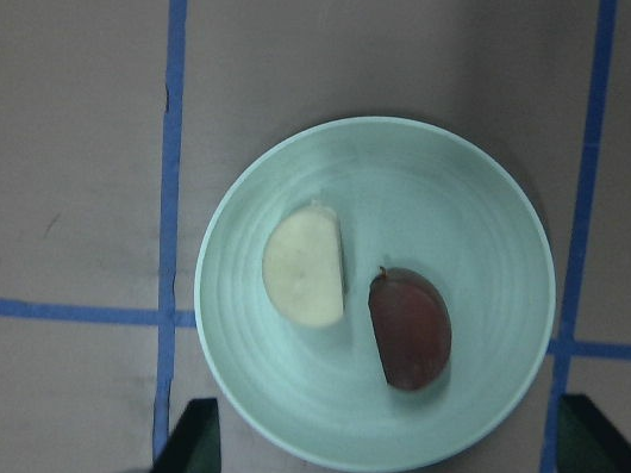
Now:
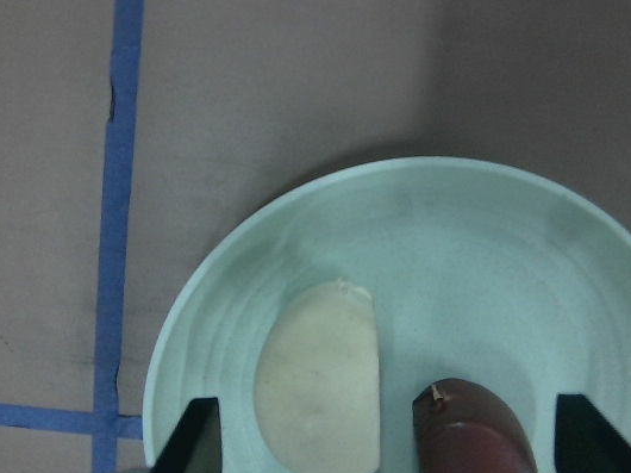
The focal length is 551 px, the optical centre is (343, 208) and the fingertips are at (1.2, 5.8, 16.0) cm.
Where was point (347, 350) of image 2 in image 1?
[318, 236]
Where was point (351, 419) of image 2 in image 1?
[323, 281]
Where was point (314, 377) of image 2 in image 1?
[298, 254]
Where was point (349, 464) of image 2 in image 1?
[323, 312]
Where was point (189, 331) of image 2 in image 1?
[221, 242]
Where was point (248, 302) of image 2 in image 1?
[258, 224]
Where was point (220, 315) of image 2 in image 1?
[240, 232]
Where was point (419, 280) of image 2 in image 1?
[368, 204]
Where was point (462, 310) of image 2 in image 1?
[398, 222]
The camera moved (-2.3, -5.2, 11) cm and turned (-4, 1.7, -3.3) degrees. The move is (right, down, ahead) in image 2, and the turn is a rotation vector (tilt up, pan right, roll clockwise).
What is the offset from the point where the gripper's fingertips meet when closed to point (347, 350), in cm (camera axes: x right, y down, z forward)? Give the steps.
In image 1: (318, 236)
Lens distortion: small
With the camera's turn undone = (318, 236) rotated by (4, -1.7, 3.3) degrees = (301, 196)
Shift in y = 196 − 350 = -154 px
Pixels from centre = 196 − 208 = -12 px
Depth = (focal length × move down − pixels from centre × move ahead) ÷ shift = (551 × (-5.2) − (-12) × 11) ÷ (-154) = (-2865.2 − (-132)) ÷ (-154) = -2733.2 ÷ (-154) = 17.7 cm
Right of the camera = (x − centre x) × depth ÷ focal length = (347 − 343) × 17.7 ÷ 551 = 0.1 cm
Down from the camera = (y − centre y) × depth ÷ focal length = (350 − 208) × 17.7 ÷ 551 = 4.6 cm
From the fingertips = (right, down, depth) − fingertips = (0.1, 4.6, 17.7) − (1.2, 5.8, 16.0) = (-1.1, -1.2, 1.7) cm
If I closed now, would that point be between the fingertips? no
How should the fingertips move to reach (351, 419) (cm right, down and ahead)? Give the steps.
In image 1: (323, 281)
Lens distortion: small
With the camera's turn undone = (323, 281) rotated by (4, -1.7, 3.3) degrees = (304, 241)
Shift in y = 241 − 419 = -178 px
Pixels from centre = 241 − 208 = 33 px
Depth = (focal length × move down − pixels from centre × move ahead) ÷ shift = (551 × (-5.2) − 33 × 11) ÷ (-178) = (-2865.2 − 363) ÷ (-178) = -3228.2 ÷ (-178) = 18.1 cm
Right of the camera = (x − centre x) × depth ÷ focal length = (351 − 343) × 18.1 ÷ 551 = 0.3 cm
Down from the camera = (y − centre y) × depth ÷ focal length = (419 − 208) × 18.1 ÷ 551 = 6.9 cm
From the fingertips = (right, down, depth) − fingertips = (0.3, 6.9, 18.1) − (1.2, 5.8, 16.0) = (-0.9, 1.1, 2.1) cm
If I closed now, would that point be between the fingertips? no
